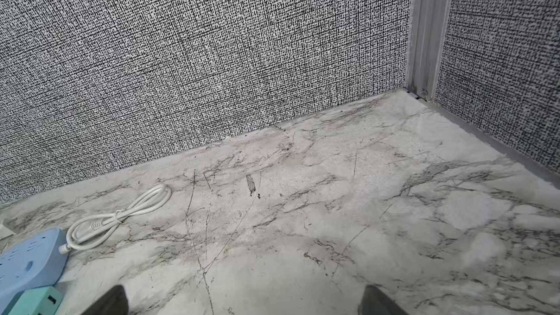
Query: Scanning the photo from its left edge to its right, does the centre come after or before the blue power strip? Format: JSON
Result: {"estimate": "after"}
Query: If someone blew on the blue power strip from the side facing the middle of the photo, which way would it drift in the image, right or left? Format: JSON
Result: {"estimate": "left"}
